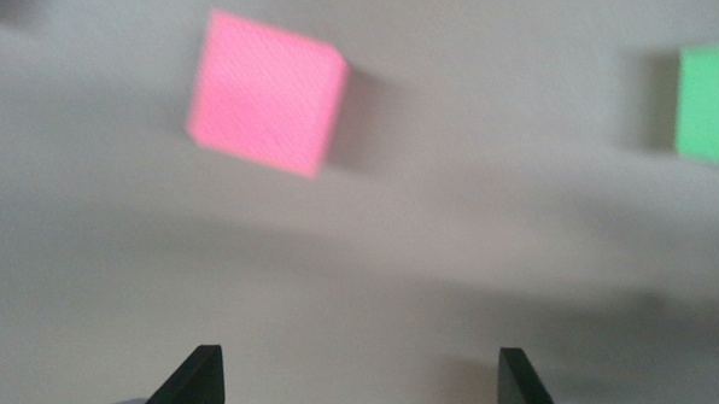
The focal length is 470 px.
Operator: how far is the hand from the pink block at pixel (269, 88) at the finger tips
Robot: The pink block at pixel (269, 88) is 13.4 cm away.
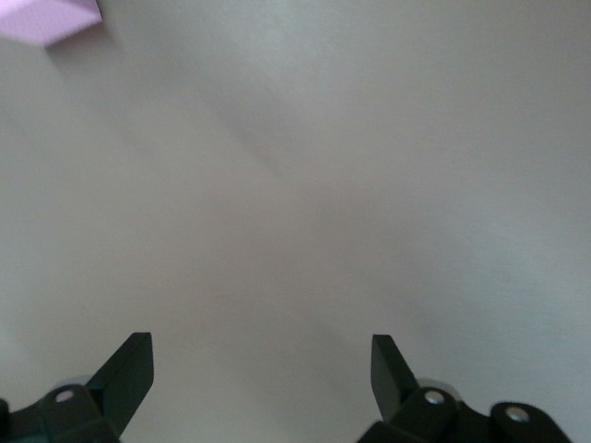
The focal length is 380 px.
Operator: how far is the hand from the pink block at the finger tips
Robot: The pink block is 27.5 cm away.
